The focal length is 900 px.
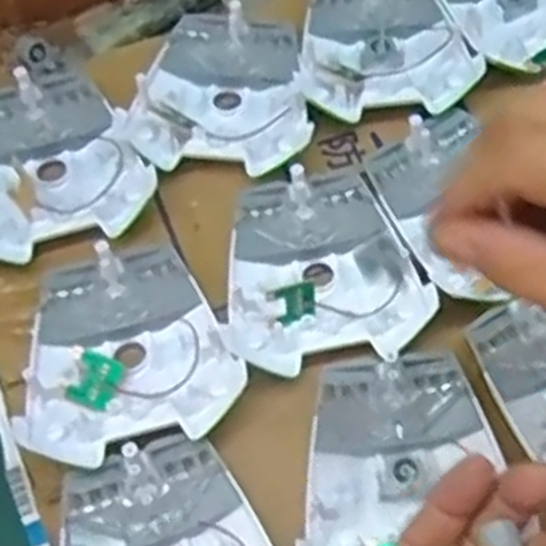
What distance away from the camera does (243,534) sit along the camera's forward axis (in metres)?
0.392

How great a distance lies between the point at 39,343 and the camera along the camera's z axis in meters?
0.449

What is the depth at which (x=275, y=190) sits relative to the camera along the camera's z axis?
0.483 metres

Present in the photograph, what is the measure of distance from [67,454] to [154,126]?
0.185 meters

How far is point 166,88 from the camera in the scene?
0.520 m

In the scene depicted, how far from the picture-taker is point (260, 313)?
0.447 metres

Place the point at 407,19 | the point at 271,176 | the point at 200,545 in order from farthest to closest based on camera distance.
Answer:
the point at 407,19, the point at 271,176, the point at 200,545

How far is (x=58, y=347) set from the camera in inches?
17.61

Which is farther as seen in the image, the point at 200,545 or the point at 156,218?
the point at 156,218

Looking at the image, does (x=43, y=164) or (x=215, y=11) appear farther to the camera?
(x=215, y=11)

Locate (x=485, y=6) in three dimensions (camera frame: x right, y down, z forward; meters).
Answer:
(0.127, -0.159, 0.540)

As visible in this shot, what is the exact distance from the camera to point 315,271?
468 millimetres

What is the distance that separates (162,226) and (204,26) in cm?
12.9

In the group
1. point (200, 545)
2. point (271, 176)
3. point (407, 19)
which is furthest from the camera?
point (407, 19)

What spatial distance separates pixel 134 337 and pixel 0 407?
7.2 cm

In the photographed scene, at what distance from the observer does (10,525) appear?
43.0cm

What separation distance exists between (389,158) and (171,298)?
0.140 meters

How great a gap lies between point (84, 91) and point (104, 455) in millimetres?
216

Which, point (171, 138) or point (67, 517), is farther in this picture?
point (171, 138)

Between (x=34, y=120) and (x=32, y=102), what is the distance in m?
0.012

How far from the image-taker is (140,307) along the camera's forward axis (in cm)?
45.7

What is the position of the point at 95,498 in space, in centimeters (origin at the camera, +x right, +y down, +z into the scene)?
(-7.9, 10.2, 41.2)

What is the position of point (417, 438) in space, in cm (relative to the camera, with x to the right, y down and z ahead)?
(6.8, 7.8, 41.6)
